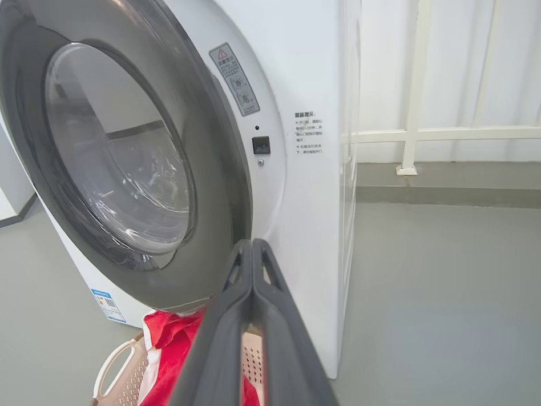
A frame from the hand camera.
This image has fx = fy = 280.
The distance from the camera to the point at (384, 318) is 0.642 m.
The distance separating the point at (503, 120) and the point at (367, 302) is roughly 0.835 m.
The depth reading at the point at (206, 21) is 0.291 m.
